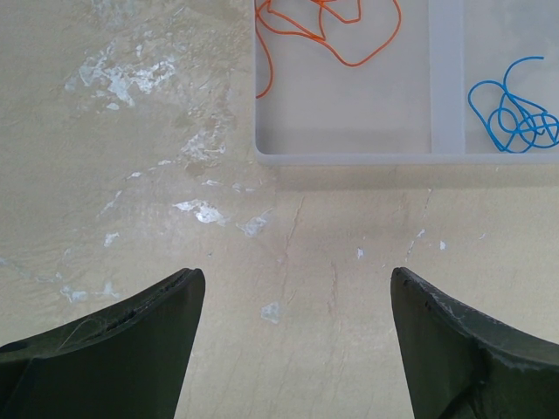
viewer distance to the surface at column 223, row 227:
11.6 inches
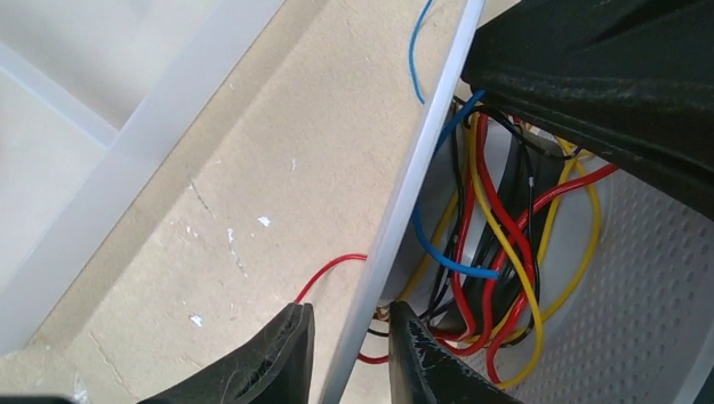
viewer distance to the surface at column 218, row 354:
11.4 inches
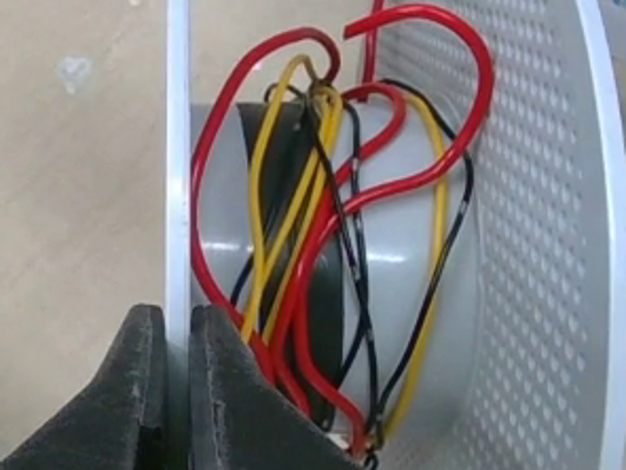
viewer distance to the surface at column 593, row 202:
5.7 inches
